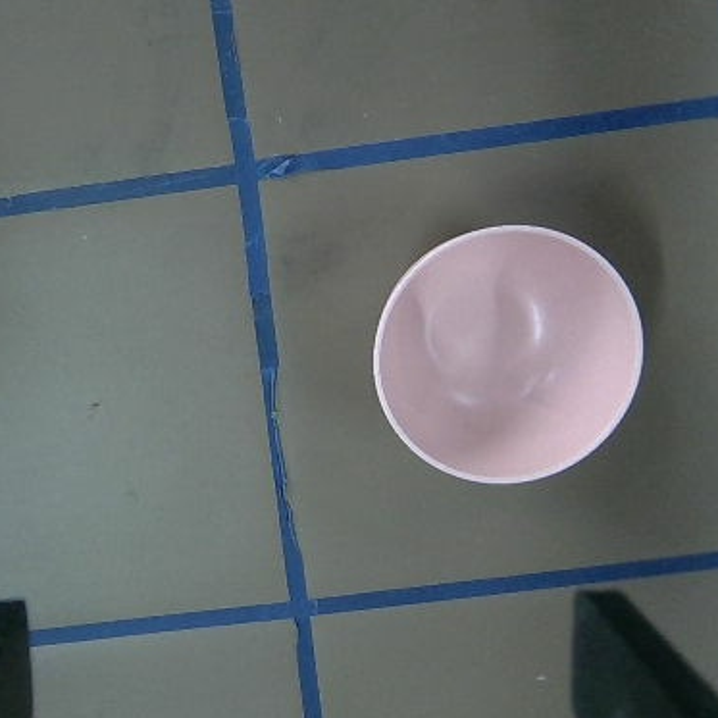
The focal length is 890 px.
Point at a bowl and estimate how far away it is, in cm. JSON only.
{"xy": [509, 339], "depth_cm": 44.6}
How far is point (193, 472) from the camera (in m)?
0.469
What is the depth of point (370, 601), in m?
0.483
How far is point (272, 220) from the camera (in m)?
0.441
